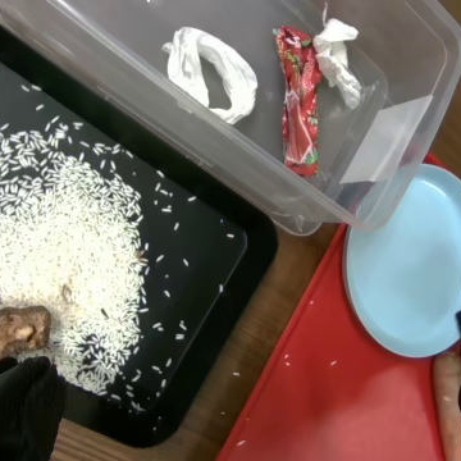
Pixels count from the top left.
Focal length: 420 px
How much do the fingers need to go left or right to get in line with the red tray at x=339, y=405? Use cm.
Right: 7.2 cm.
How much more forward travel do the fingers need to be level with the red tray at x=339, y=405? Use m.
About 0.201 m.
